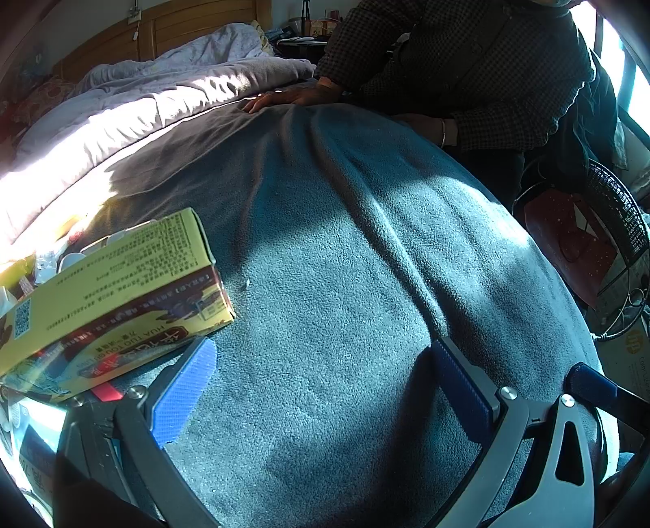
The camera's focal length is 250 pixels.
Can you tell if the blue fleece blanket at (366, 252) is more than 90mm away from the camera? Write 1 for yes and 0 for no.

1

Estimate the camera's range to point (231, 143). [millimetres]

It's about 243mm away.

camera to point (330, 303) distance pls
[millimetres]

It's 133mm away.

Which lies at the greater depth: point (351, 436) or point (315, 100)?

Point (315, 100), it's more distant.

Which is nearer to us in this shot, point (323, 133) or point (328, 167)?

Point (328, 167) is closer.

